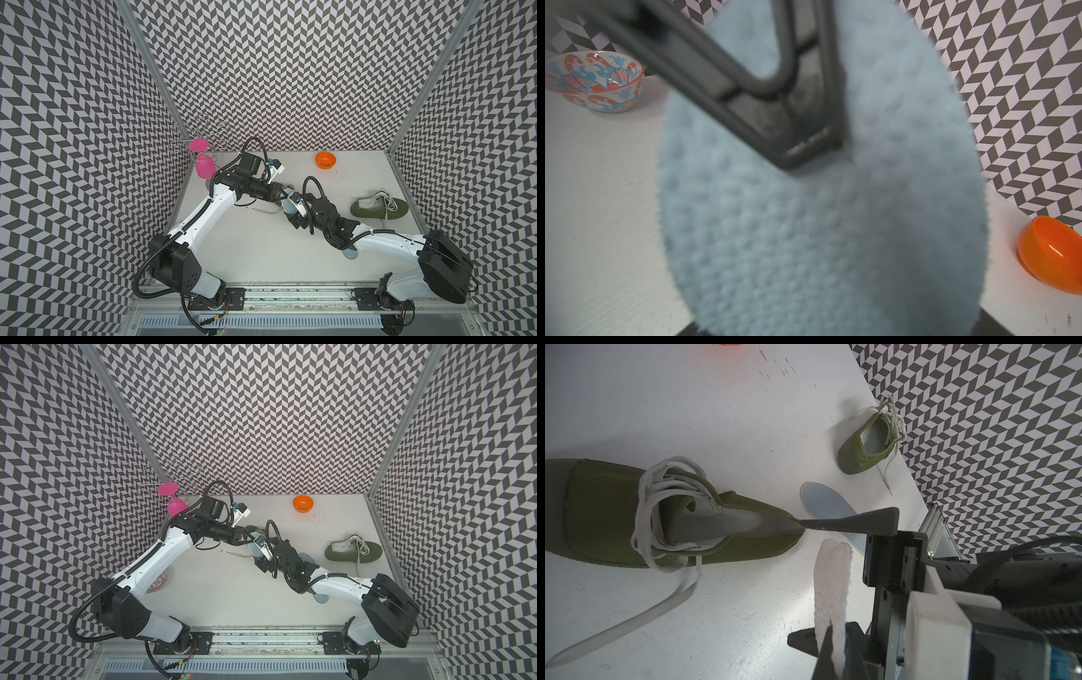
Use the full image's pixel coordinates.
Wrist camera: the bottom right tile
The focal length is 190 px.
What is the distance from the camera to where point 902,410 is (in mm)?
584

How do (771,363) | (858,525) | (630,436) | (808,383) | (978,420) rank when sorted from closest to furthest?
(858,525)
(630,436)
(771,363)
(808,383)
(978,420)

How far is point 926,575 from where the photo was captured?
0.131 meters

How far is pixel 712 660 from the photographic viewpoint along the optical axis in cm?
24.3

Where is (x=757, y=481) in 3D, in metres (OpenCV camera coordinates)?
(-0.112, -0.059, 0.325)

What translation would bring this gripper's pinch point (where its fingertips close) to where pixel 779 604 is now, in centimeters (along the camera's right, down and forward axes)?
(-7.0, 8.4, 21.3)

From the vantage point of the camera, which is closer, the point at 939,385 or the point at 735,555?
the point at 735,555

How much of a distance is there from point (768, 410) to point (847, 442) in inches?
6.76

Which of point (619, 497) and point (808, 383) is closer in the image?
point (619, 497)

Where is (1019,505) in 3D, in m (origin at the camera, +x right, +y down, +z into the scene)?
(0.573, -0.037, 0.543)

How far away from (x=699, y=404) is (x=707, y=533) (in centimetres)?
19.3

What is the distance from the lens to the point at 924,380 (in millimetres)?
514

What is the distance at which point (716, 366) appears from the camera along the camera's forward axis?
1.037 ft

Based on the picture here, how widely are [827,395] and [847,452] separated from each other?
16.7cm

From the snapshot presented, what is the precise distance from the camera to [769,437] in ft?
1.163

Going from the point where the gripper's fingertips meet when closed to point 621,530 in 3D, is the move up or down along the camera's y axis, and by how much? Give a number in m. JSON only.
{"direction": "up", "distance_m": 0.040}

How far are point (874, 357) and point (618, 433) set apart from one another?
2.041 ft

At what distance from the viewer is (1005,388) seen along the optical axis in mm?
438

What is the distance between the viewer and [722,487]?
28.3 centimetres

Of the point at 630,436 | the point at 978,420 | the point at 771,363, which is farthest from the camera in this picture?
the point at 978,420

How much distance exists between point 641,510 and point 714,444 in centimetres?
17.9

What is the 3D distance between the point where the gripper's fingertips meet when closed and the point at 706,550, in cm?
15.5

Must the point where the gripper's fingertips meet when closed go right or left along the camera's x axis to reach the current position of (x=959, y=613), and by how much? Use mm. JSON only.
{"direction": "right", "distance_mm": 59}

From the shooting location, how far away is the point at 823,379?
18.59 inches

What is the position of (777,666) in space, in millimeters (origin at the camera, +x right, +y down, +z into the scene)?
(-69, 215, 290)

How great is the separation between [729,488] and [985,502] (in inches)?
28.57

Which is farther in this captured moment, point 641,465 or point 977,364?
point 977,364
